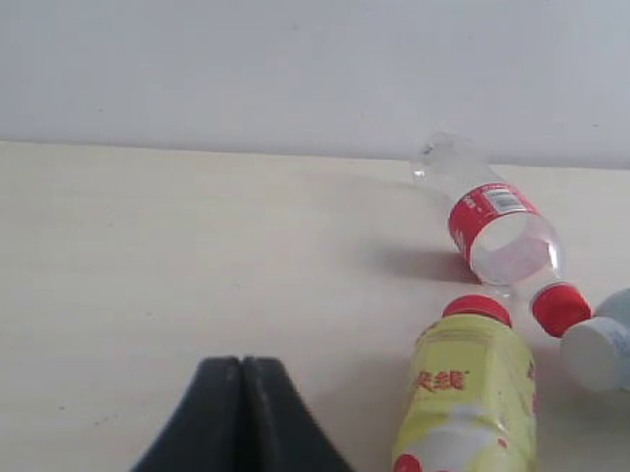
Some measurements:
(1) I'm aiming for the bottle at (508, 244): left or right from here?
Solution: Right
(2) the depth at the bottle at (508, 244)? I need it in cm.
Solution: Roughly 49.2cm
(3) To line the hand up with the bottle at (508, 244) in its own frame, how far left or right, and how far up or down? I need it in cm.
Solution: Right 18.2cm, down 11.6cm
